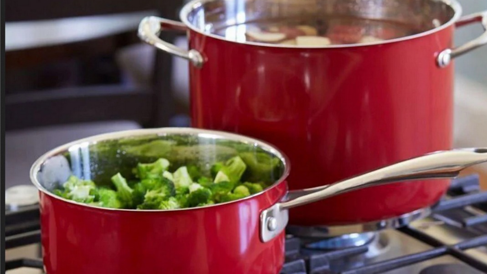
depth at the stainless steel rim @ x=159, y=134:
94.4 centimetres
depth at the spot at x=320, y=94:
91.1 centimetres
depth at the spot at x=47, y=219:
84.5 centimetres
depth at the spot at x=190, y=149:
94.4 centimetres
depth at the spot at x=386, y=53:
90.6 centimetres
